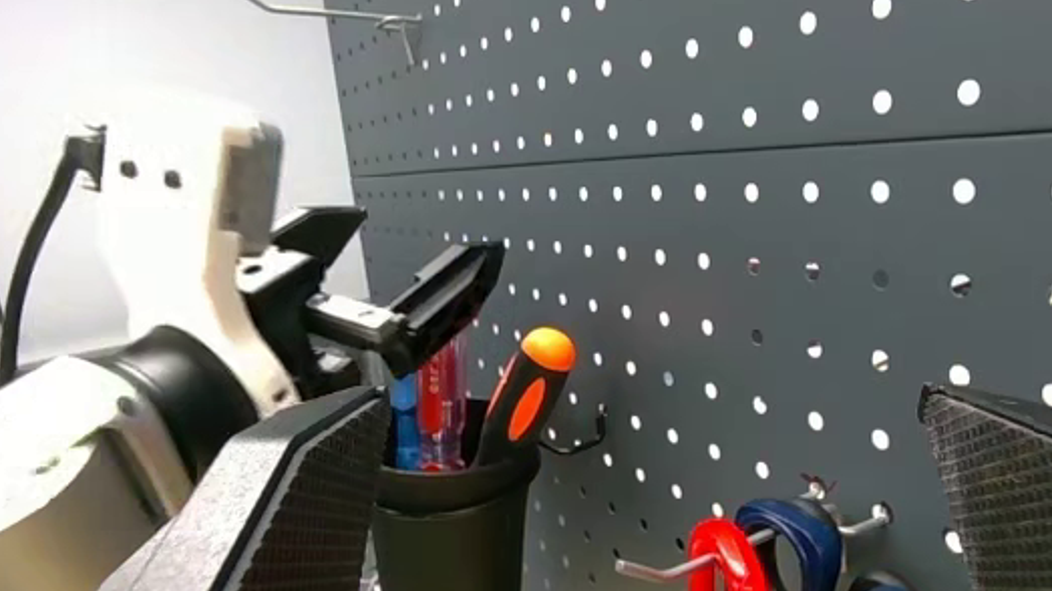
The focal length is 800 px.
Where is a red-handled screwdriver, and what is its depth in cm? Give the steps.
Location: (536, 372)
Opposite edges: (493, 462), (557, 330)
Apparent size = √((557 − 493)² + (462 − 330)²) = 147 px
Physical size ≈ 6.2 cm
Distance from the camera = focal length × physical size ÷ apparent size = 800 × 6.2 ÷ 147 = 33.7 cm
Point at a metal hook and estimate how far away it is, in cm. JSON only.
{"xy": [880, 517], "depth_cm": 22.8}
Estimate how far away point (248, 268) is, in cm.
24.5
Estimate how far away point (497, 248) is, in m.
0.29
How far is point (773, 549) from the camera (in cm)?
23.4
